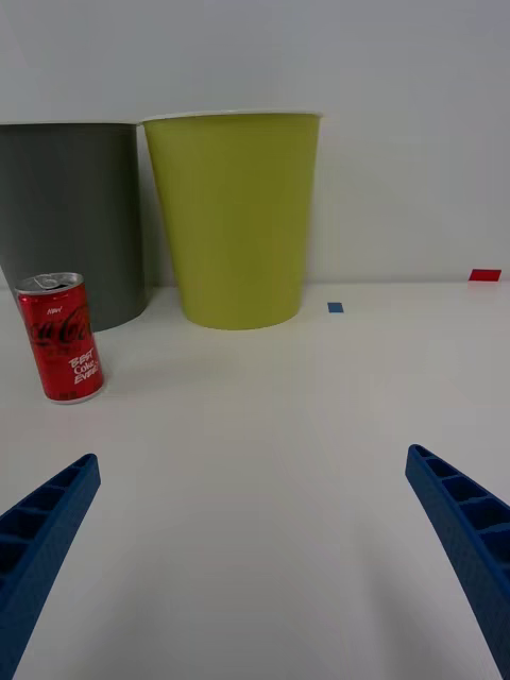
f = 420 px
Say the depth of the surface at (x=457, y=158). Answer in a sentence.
Seen from the camera, the surface at (x=457, y=158) lies at a depth of 57.0 cm.
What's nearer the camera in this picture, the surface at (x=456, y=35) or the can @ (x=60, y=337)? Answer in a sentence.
Out of the surface at (x=456, y=35) and the can @ (x=60, y=337), closest to the camera is the can @ (x=60, y=337).
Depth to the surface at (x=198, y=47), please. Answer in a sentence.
By my estimate, the surface at (x=198, y=47) is 51.7 cm from the camera.
